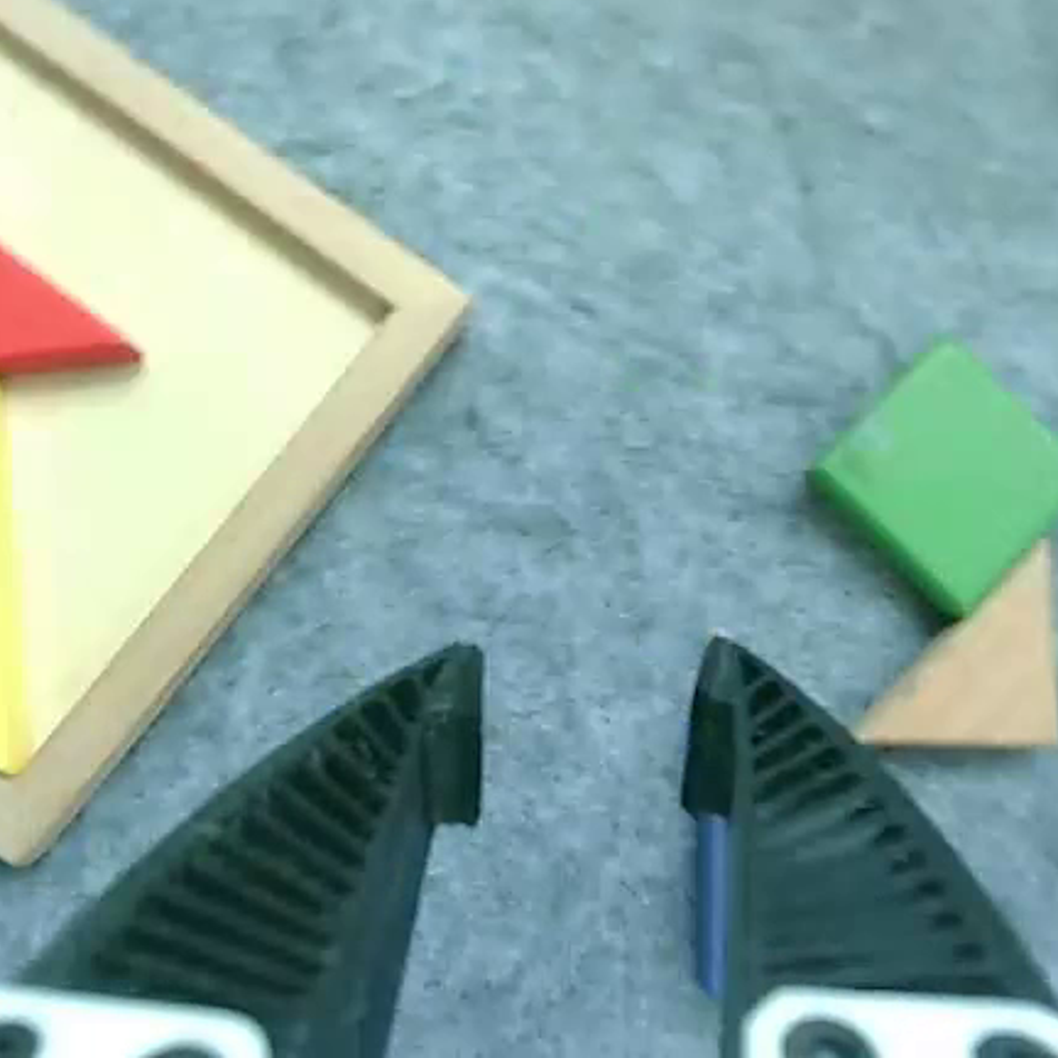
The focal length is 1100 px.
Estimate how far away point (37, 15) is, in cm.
20.2
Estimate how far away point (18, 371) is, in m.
0.194
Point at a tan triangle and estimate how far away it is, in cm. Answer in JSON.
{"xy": [980, 689], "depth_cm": 18.5}
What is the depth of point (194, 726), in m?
0.188
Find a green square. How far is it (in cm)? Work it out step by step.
Pixel: (949, 471)
Endpoints: (877, 404), (1027, 549)
Apparent size = √((1027 − 877)² + (549 − 404)²) = 209 px
Real size ≈ 3.5 cm
Distance from the camera = focal length × real size ÷ apparent size = 1100 × 3.5 ÷ 209 = 18.4 cm
